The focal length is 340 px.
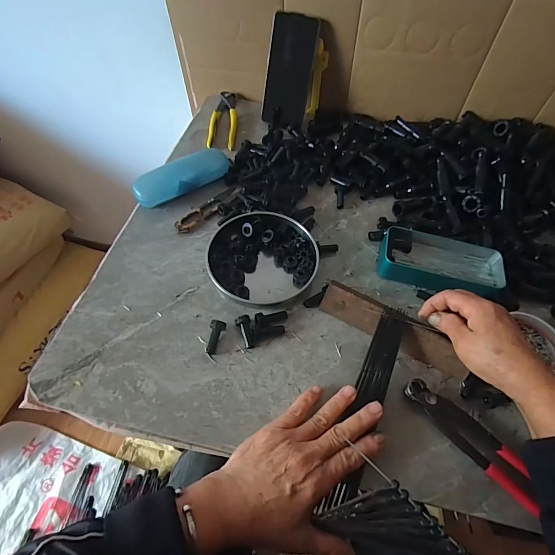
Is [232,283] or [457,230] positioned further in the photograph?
[457,230]

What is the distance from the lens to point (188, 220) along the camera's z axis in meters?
0.49

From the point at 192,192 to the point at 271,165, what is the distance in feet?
0.44

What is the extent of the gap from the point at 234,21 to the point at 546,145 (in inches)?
22.62

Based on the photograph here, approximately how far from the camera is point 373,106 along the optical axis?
64.4cm

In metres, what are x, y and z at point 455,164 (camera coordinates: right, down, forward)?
(0.282, -0.178, 0.542)

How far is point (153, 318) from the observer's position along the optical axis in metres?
0.41

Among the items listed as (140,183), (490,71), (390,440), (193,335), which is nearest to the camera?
(390,440)

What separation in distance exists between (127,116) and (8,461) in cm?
103.4

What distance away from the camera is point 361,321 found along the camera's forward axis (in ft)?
1.34

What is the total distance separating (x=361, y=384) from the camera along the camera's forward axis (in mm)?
361

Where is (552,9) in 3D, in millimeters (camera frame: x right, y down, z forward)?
(378, -368, 470)

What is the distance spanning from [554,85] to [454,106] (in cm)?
14.1

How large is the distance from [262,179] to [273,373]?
0.988ft

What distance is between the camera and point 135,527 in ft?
0.84

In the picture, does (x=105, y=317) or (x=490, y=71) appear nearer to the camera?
(x=105, y=317)

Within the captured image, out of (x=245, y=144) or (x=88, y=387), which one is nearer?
(x=88, y=387)

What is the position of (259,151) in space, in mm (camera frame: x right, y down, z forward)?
(-30, -215, 583)

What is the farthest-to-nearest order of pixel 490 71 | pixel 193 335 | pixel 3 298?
pixel 3 298 → pixel 490 71 → pixel 193 335

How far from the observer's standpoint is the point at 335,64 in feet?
2.00

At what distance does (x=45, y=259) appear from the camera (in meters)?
1.12

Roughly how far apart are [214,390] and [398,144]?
486 mm

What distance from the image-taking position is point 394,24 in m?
0.53
